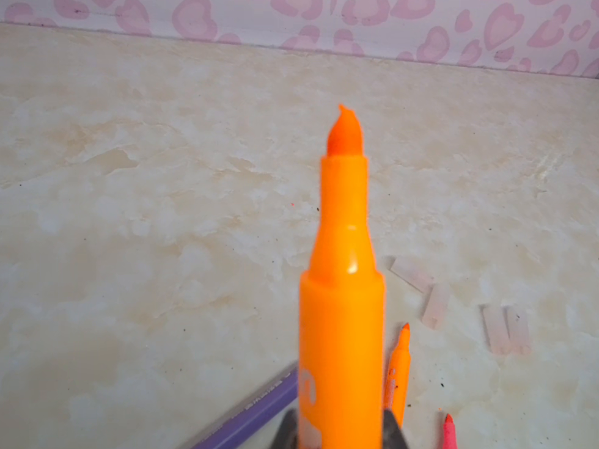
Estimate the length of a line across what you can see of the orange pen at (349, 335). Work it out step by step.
True size ≈ 1.3 cm
Endpoints: (299, 335), (383, 336)
Apparent size = √((383 − 299)² + (336 − 335)²) = 84 px
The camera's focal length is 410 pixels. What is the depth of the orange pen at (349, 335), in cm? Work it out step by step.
Depth = focal length × true size ÷ apparent size = 410 × 1.3 ÷ 84 = 6.3 cm
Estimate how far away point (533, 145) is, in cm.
56.7
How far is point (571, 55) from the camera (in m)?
0.784
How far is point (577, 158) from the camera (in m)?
0.572
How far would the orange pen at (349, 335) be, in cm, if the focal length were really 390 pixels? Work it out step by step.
Depth = focal length × true size ÷ apparent size = 390 × 1.3 ÷ 84 = 6.0 cm
